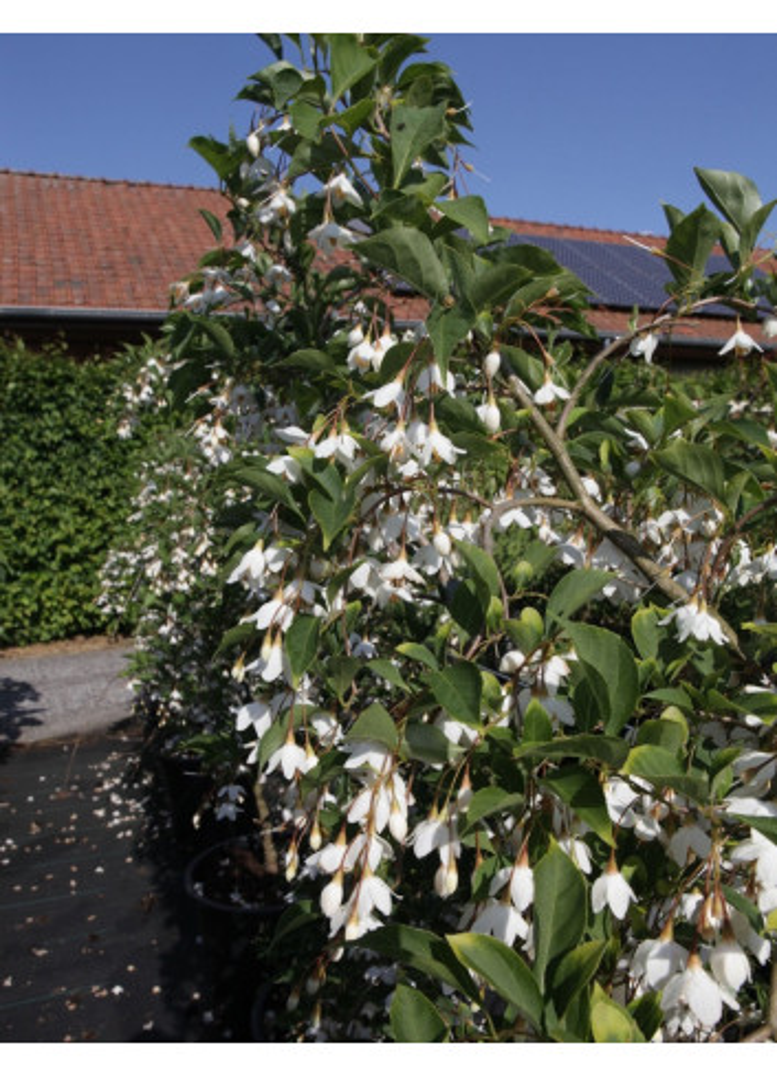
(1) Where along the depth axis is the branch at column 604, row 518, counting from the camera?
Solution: 626 millimetres.
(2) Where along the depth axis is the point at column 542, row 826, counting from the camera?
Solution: 486 millimetres.
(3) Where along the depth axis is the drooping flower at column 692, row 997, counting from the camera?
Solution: 452 millimetres.
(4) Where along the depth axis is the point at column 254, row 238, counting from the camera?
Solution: 786 millimetres.
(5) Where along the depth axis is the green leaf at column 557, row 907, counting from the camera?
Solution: 441 millimetres.
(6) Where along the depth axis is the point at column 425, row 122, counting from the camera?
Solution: 589 millimetres.
